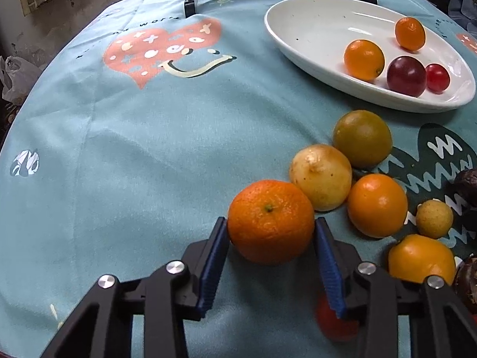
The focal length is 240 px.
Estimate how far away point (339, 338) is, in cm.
8.5
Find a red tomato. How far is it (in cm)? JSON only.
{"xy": [338, 329], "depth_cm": 8.5}
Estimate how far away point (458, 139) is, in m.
0.175
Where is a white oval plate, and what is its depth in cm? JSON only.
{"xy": [312, 30], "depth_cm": 26.5}
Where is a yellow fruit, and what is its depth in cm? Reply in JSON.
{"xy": [435, 217], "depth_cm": 11.6}
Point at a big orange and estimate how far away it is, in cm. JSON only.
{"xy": [271, 217], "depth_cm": 10.3}
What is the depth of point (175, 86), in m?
0.198
